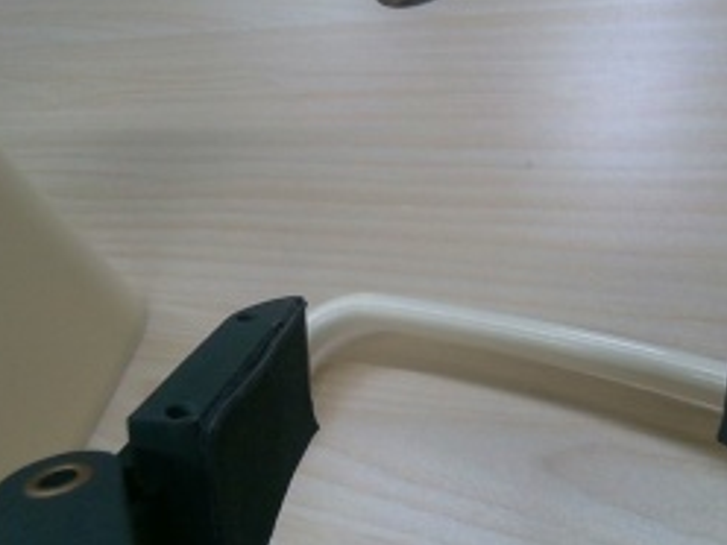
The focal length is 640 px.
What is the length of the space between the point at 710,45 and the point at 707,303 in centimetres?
13.4

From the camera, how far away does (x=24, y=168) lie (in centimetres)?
36.8

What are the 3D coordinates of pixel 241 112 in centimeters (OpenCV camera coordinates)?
(-5.9, -8.0, 33.4)

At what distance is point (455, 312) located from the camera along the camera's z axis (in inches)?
8.26

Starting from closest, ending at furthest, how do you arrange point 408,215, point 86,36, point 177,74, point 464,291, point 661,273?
point 661,273 < point 464,291 < point 408,215 < point 177,74 < point 86,36

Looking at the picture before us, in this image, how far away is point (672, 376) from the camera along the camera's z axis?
0.548 ft

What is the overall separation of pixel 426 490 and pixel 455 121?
16.2cm

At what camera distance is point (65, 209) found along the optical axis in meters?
0.330

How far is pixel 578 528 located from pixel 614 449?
24 mm

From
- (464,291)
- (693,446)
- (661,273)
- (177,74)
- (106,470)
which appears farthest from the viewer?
(177,74)

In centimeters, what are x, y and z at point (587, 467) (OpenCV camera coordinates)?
(6.2, 5.4, 16.7)

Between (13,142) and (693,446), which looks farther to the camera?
(13,142)

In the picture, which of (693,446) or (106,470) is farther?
(693,446)

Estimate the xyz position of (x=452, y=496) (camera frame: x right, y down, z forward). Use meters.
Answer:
(0.025, 0.063, 0.176)

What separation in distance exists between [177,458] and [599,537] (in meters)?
0.127

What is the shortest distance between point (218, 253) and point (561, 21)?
0.192 meters

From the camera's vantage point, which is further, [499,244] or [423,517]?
[499,244]

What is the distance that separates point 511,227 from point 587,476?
9.7cm

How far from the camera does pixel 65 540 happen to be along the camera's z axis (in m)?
0.059

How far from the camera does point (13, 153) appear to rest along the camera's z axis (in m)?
0.381

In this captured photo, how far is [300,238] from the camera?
263 mm

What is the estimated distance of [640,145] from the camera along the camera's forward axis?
23.3 centimetres

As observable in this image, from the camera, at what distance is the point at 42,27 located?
484mm
